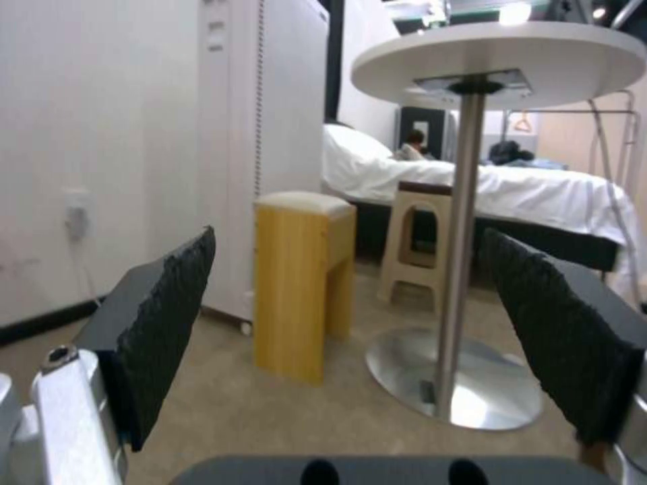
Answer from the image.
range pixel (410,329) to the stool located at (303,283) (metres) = 0.6
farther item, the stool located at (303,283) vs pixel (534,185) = pixel (534,185)
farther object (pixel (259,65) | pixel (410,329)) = pixel (410,329)
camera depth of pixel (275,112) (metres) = 1.2
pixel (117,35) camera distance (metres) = 1.3
